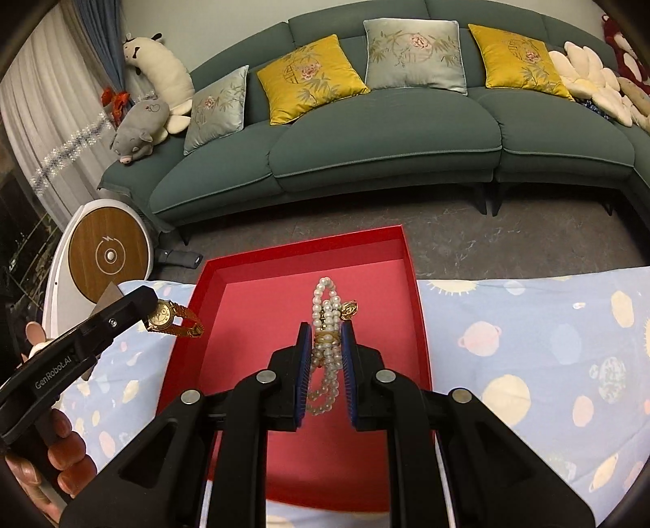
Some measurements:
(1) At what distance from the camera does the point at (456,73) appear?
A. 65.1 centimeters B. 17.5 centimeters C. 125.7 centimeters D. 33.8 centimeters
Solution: A
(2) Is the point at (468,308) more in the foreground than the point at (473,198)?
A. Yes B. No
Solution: A
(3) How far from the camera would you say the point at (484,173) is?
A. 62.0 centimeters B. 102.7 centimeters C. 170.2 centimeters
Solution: A
